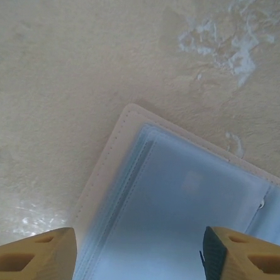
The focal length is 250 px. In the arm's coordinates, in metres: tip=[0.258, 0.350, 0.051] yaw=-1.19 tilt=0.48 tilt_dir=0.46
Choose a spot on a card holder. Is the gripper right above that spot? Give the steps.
Card holder: at (192, 189)
Where the gripper would land: (144, 216)
Error right in the image: about 0.024 m
Error up in the image: about 0.014 m
Image right, in the arm's axes = (cos(yaw), sin(yaw)) = (cos(-1.19), sin(-1.19)) = (0.372, -0.928)
Image up, in the arm's axes = (-sin(yaw), cos(yaw)) = (0.928, 0.372)
Move = error right * image right + error up * image up = 0.024 * (0.372, -0.928) + 0.014 * (0.928, 0.372) = (0.022, -0.017) m
New position = tip + move = (0.258, 0.350) + (0.022, -0.017) = (0.280, 0.333) m
Length of the move = sqrt(0.022^2 + (-0.017)^2) = 0.028 m
Lined up (within 0.02 m)? 0.028 >= 0.02, so no
